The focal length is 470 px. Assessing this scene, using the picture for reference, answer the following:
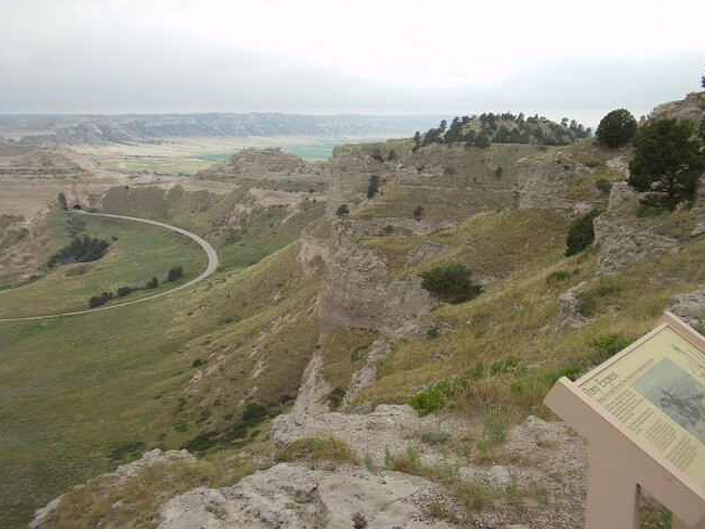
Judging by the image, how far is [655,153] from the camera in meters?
20.4

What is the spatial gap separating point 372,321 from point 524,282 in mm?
16245

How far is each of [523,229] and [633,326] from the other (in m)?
22.5

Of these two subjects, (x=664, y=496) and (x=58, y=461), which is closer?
(x=664, y=496)

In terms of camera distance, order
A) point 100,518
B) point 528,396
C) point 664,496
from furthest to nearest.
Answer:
1. point 100,518
2. point 528,396
3. point 664,496

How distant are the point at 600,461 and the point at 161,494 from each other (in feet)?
44.5

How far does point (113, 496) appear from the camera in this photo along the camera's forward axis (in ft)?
52.7

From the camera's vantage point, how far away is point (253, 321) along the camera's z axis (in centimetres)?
5713

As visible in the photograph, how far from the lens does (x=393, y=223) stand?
56.6m

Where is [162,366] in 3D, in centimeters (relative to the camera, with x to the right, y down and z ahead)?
(-2190, 1176, 5436)

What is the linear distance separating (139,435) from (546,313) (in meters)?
34.1

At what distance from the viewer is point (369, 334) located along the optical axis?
38.8 metres

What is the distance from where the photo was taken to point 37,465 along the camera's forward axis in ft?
115

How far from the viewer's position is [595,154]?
36277 mm

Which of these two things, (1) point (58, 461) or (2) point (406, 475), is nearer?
(2) point (406, 475)

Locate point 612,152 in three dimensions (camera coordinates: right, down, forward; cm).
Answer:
(1978, -851, 3574)

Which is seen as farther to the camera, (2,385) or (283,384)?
(2,385)

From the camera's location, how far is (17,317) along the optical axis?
2989 inches

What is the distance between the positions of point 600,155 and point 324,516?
36237 mm

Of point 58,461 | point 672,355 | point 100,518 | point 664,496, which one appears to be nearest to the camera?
point 664,496

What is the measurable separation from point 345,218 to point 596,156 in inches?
1083

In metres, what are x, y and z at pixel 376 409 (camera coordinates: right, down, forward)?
(0.76, 4.60, 14.98)

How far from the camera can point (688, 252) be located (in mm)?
16212
